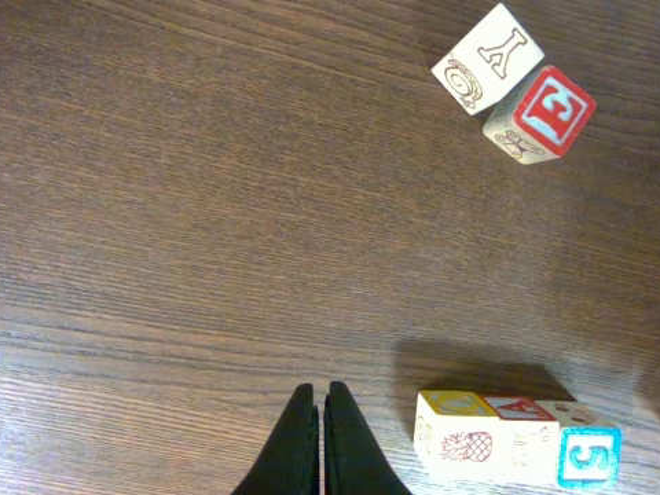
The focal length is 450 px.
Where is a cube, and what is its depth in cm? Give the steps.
Location: (497, 54)
Edge pixels: (464, 37), (513, 86)
Size in the image = √((513 - 464)² + (86 - 37)²) = 69 px
True size ≈ 3.0 cm
Depth = focal length × true size / size in the image = 450 × 3.0 / 69 = 19.6 cm
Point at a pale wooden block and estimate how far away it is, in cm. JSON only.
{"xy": [591, 437], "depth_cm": 20.8}
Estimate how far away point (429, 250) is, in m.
0.23
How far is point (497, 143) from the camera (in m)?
0.22
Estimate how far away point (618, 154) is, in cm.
23.1
